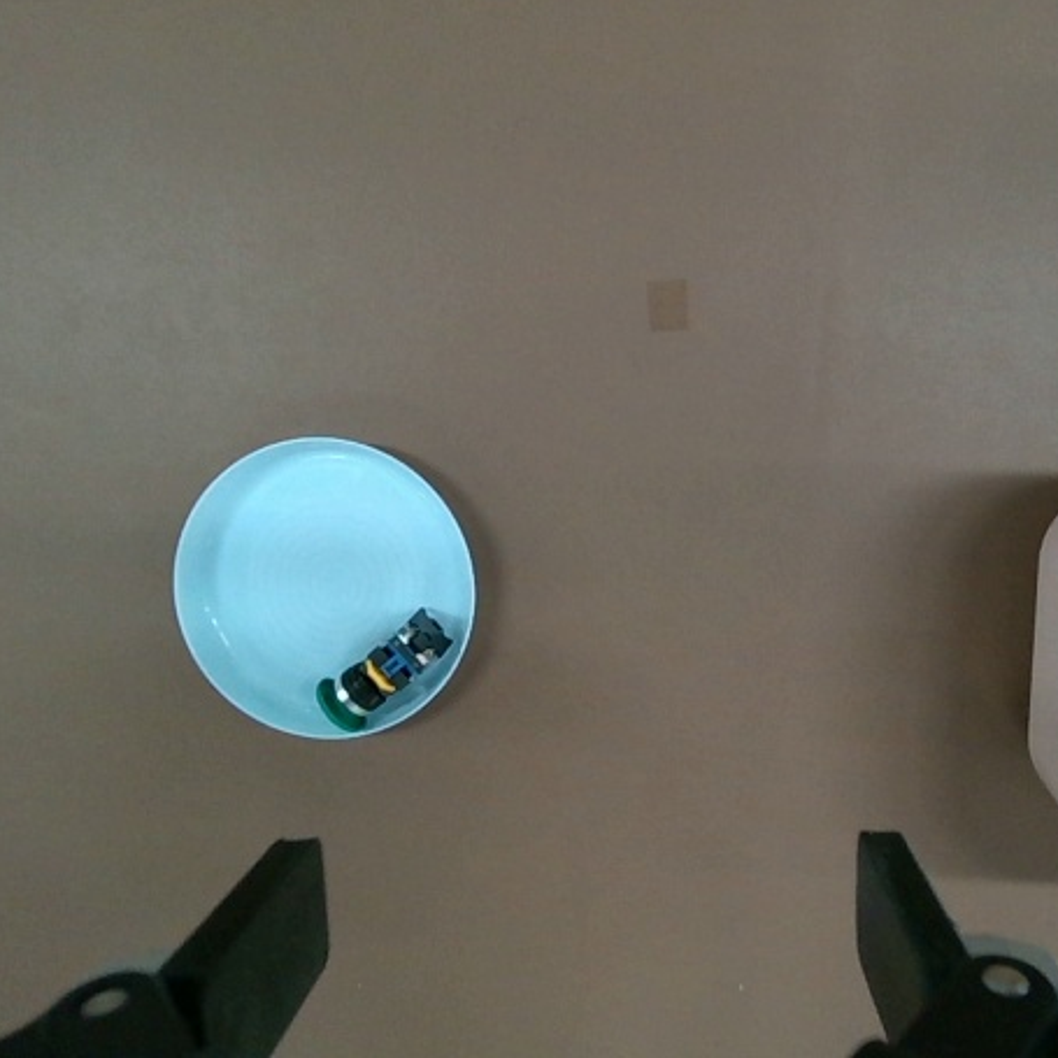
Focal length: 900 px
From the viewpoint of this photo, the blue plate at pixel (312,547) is 0.559 metres away.
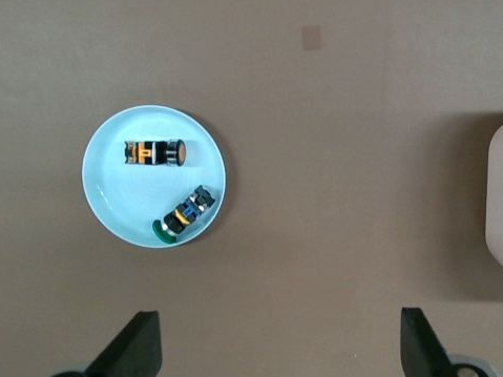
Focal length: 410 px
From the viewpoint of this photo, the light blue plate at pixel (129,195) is 0.542 metres away.
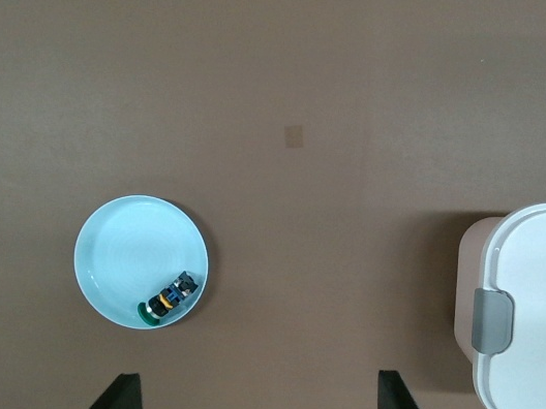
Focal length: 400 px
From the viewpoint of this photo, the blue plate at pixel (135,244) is 0.559 metres away.
